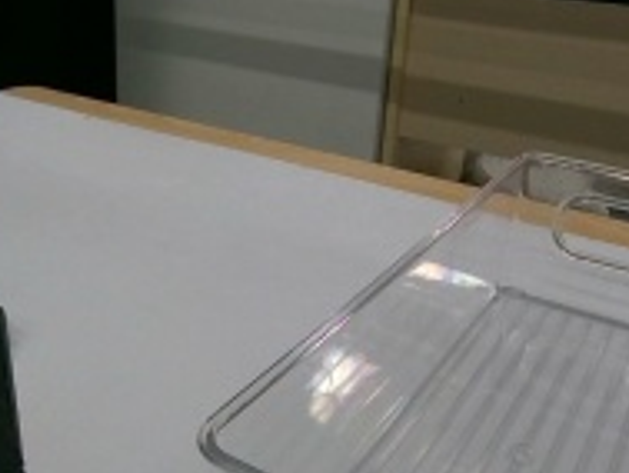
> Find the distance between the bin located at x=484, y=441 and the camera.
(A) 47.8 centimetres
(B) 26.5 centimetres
(B) 26.5 centimetres
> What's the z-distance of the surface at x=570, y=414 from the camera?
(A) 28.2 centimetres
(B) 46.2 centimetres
(A) 28.2 centimetres
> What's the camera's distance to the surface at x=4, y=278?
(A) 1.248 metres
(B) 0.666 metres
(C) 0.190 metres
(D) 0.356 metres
(D) 0.356 metres
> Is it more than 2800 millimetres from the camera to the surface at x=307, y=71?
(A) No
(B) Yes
(A) No
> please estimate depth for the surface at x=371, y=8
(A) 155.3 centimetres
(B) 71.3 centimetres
(A) 155.3 centimetres
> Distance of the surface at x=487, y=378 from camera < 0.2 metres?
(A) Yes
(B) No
(B) No
